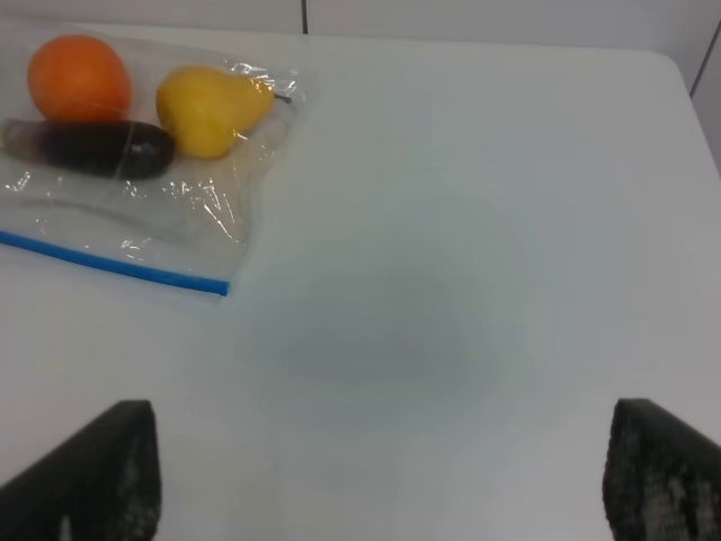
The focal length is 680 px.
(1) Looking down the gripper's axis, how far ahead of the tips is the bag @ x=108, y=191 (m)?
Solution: 0.394
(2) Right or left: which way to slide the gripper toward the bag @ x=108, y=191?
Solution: left
